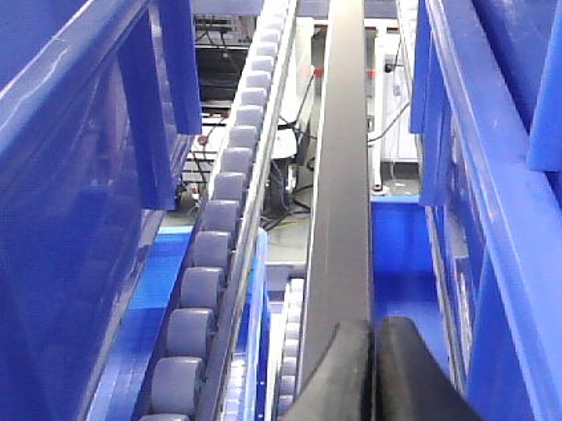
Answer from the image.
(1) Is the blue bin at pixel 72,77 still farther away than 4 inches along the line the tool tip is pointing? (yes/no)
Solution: Yes.
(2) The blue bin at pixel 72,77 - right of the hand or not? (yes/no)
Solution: No.
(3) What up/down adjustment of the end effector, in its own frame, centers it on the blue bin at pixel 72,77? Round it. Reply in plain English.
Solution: Nudge it 1 inch up.
